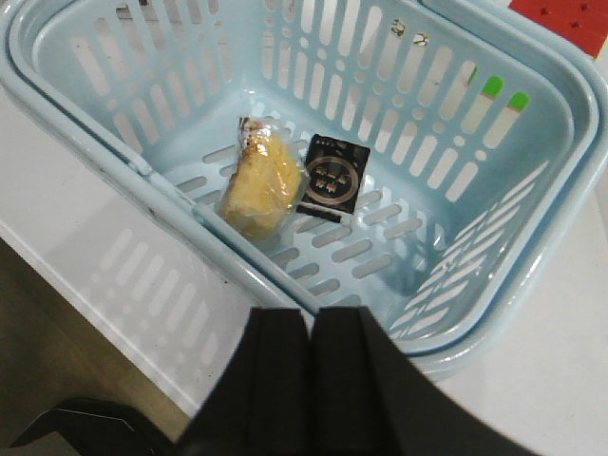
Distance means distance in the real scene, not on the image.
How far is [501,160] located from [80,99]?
0.957 ft

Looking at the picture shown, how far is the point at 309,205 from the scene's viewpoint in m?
0.397

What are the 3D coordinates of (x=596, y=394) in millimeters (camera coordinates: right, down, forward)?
(231, 139, 368)

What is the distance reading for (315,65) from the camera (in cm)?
40.2

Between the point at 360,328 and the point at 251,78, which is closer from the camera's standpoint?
the point at 360,328

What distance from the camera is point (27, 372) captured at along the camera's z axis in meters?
1.090

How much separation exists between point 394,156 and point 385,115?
0.141 feet

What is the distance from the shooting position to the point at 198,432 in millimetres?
71

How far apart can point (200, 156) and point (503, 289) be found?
0.307 m

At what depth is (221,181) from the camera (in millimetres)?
427

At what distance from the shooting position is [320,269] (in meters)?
0.396

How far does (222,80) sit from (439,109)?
0.677ft

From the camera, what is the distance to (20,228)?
0.407 meters

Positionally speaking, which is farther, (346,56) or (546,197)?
(346,56)

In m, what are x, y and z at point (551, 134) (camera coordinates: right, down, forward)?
(0.151, -0.050, 0.285)

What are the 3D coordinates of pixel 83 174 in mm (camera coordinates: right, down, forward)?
(-200, -39, 433)

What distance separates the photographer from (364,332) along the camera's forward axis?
0.098m

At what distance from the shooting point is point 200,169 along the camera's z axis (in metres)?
0.431

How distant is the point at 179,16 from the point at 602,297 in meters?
0.417

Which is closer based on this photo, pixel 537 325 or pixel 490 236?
pixel 490 236

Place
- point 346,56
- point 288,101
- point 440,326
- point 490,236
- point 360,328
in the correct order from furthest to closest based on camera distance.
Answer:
point 288,101
point 346,56
point 490,236
point 440,326
point 360,328

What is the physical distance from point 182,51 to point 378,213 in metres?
0.215

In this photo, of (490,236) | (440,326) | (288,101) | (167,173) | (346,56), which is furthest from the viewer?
(288,101)
